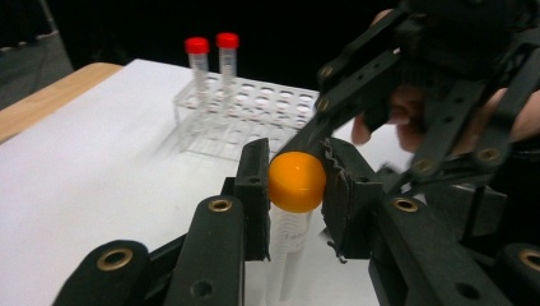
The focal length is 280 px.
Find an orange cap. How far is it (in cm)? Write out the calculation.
Location: (297, 175)
Edges: (297, 152), (297, 212)
Apparent size = 212 − 152 = 60 px
Actual size ≈ 1.9 cm
Depth = focal length × actual size ÷ apparent size = 280 × 1.9 ÷ 60 = 8.9 cm
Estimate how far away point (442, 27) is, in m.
0.134
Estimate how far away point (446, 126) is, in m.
0.117
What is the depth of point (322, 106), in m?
0.143
